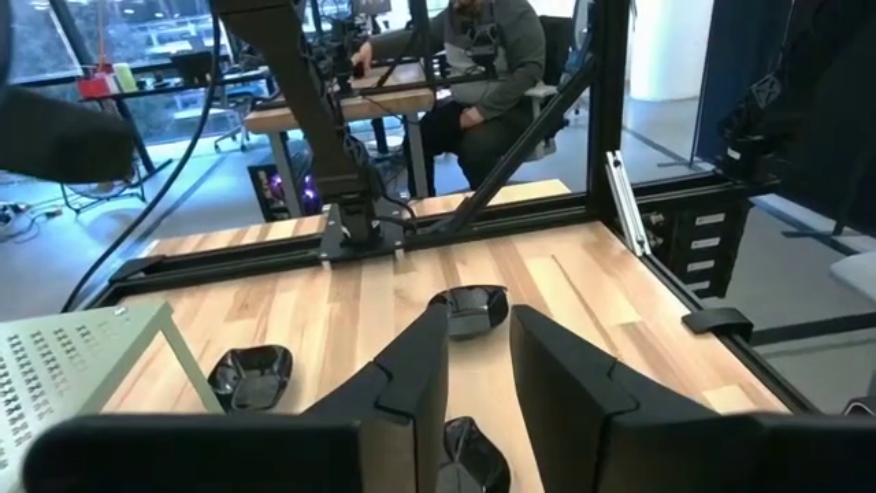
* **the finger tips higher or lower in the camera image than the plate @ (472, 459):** higher
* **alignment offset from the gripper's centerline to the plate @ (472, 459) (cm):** 1.3 right, 20.4 down
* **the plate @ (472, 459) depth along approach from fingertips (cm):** 16.1
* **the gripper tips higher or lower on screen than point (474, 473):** higher
